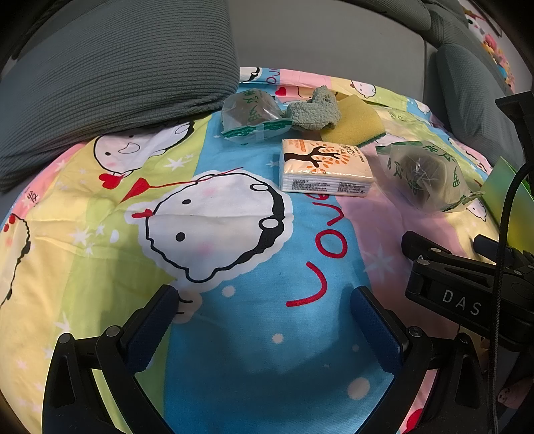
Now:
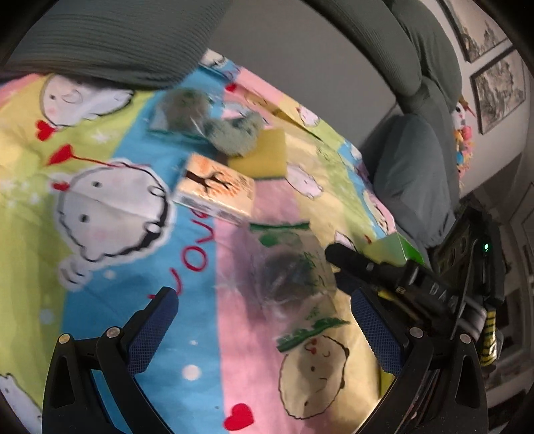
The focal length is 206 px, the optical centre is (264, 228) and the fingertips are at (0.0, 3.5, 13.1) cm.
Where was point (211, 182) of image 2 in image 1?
[317, 156]
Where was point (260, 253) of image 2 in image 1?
[400, 218]
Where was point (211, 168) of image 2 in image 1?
[310, 145]
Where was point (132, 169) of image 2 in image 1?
[222, 176]
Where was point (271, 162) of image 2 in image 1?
[366, 122]
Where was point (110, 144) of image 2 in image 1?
[188, 165]
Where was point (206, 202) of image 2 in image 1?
[321, 178]
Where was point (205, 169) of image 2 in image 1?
[303, 147]
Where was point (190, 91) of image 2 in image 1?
[247, 91]
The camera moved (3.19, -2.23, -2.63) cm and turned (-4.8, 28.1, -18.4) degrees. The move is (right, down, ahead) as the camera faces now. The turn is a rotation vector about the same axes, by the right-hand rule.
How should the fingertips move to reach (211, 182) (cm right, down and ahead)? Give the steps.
In image 1: (317, 156)
Lens distortion: small
Corrected for the turn = (317, 156) rotated by (4.8, -28.1, 18.4) degrees = (239, 143)
Disparity in y = 143 - 182 = -39 px
Pixels from centre = 143 - 228 = -85 px
Depth = (focal length * move down - pixels from centre * move ahead) / disparity = (206 * (-2.23) - (-85) * (-2.63)) / (-39) = (-459.38 - 223.55) / (-39) = -682.93 / (-39) = 17.5 cm
Right of the camera: about -4.6 cm
Down from the camera: about -4.1 cm
Offset = (right, down, depth) - fingertips = (-4.6, -4.1, 17.5) - (0.0, 3.5, 13.1) = (-4.6, -7.6, 4.4) cm
Would the fingertips close on that exact spot? no
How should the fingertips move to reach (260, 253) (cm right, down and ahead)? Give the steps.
In image 1: (400, 218)
Lens distortion: too large to triangulate
Estimated depth: about 16.2 cm
Right of the camera = (x - centre x) * depth / focal length = (260 - 264) * 16.2 / 206 = -0.3 cm
Down from the camera = (y - centre y) * depth / focal length = (253 - 228) * 16.2 / 206 = 2.0 cm
Offset = (right, down, depth) - fingertips = (-0.3, 2.0, 16.2) - (0.0, 3.5, 13.1) = (-0.3, -1.5, 3.1) cm
Would the fingertips close on that exact spot? no
